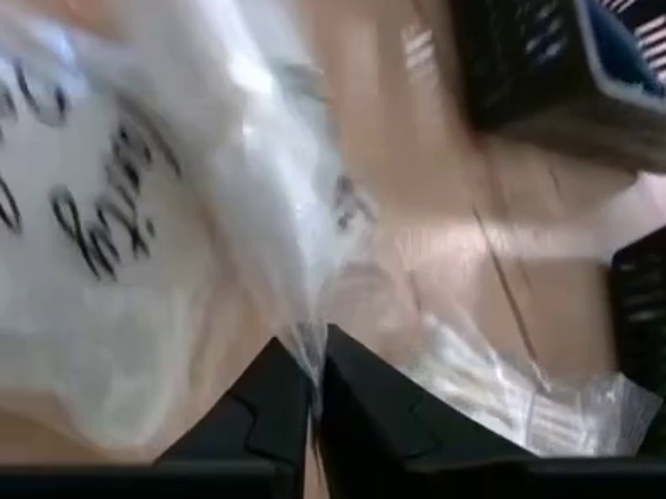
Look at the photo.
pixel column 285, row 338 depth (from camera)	10 centimetres.
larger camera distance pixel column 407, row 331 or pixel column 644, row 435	Pixel column 644, row 435.
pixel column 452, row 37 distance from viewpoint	23 centimetres.
